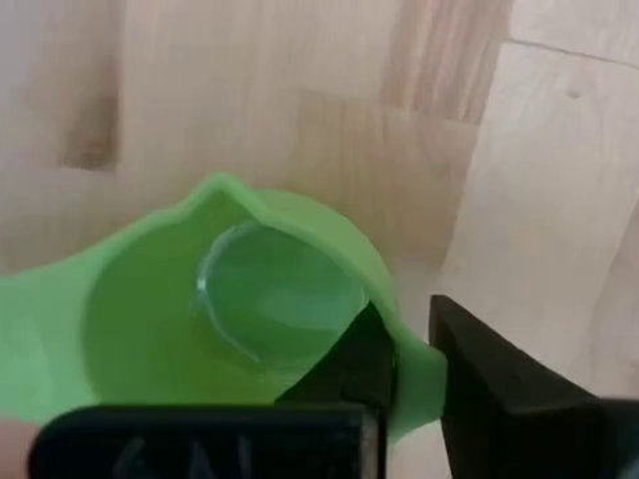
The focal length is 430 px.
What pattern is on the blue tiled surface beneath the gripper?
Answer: It's not blue tile; it's light wood.
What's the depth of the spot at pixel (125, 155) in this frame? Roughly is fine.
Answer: 119 mm.
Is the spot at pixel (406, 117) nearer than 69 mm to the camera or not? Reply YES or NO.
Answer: NO.
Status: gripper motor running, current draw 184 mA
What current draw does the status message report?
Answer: 184 mA
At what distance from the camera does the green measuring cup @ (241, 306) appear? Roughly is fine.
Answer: 127 mm.
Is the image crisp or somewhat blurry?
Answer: The image is somewhat blurry, with soft edges and little fine detail.
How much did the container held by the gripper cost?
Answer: The photo can't show what the container cost, so I can't tell.
